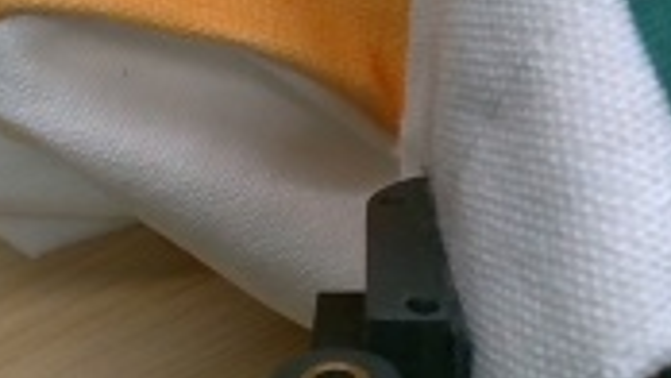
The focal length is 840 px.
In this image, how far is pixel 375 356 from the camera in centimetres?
7.5

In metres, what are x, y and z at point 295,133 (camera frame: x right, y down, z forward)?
(-0.007, -0.009, 0.143)

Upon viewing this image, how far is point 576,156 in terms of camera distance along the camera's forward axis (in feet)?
0.24

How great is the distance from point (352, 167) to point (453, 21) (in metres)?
0.06

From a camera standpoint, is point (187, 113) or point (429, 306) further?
point (187, 113)

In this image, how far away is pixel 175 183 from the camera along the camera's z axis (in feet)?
0.46

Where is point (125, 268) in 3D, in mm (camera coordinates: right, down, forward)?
(-54, 20, 218)

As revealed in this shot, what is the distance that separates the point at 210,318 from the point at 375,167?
85 millimetres

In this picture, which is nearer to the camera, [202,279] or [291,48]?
[291,48]

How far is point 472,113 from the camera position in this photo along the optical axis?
3.15 inches

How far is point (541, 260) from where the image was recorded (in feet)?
0.24

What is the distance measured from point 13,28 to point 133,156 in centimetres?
2.7

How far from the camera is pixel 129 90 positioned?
135mm

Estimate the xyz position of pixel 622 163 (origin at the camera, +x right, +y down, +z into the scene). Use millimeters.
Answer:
(25, -2, 71)

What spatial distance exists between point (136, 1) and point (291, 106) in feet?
0.10

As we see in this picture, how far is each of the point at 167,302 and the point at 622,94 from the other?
0.16 metres

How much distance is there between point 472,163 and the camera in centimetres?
8.0

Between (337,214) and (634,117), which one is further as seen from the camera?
(337,214)

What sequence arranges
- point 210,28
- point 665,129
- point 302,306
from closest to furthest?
point 665,129 < point 210,28 < point 302,306

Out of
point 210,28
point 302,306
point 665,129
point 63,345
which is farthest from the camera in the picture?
point 63,345

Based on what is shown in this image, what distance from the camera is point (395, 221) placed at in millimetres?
93

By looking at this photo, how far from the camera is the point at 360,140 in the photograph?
14.0 cm

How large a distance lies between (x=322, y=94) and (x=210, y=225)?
3.0 centimetres
